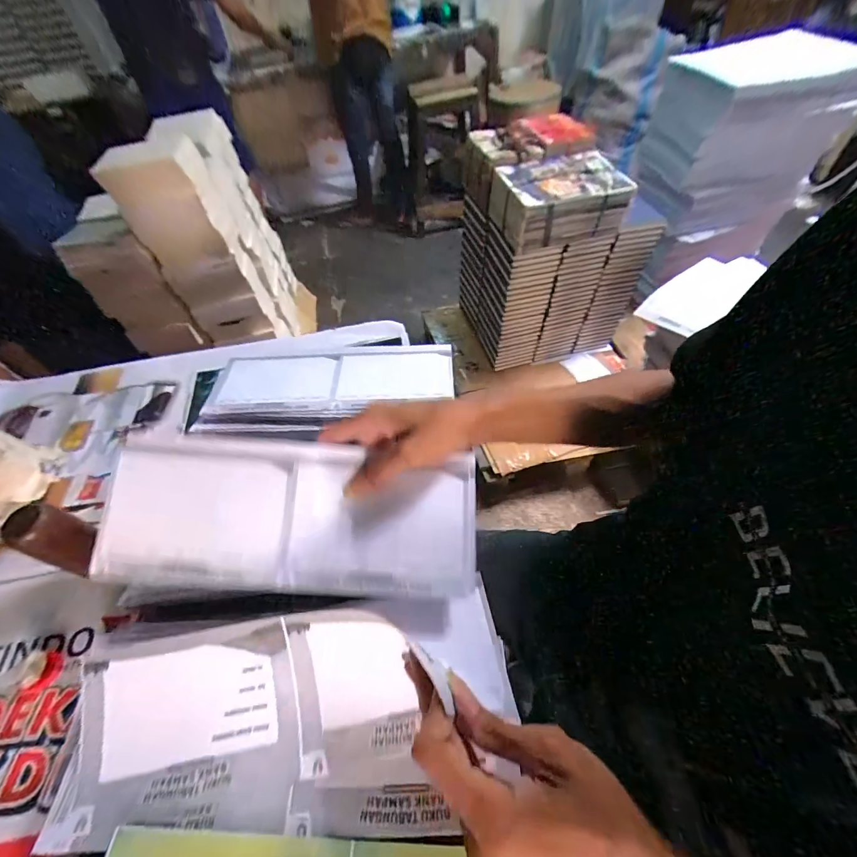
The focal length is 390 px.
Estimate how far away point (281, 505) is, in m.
0.323
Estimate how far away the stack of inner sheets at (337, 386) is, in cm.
50.9
